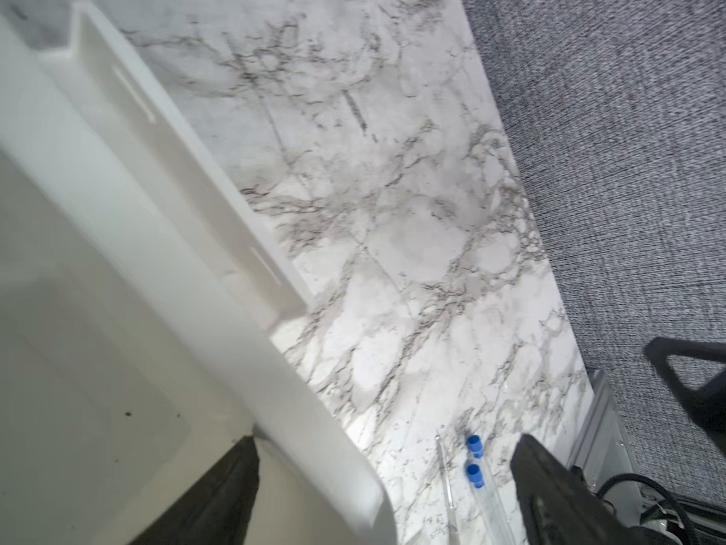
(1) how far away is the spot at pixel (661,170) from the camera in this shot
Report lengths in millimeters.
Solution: 413 millimeters
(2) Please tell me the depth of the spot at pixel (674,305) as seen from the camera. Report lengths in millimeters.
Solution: 459 millimeters
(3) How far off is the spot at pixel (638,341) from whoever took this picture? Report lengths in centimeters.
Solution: 51.6 centimeters
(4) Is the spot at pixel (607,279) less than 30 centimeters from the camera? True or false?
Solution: False
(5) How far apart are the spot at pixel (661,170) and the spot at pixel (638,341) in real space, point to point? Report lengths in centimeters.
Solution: 28.6 centimeters
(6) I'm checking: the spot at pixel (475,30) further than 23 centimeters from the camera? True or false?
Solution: True
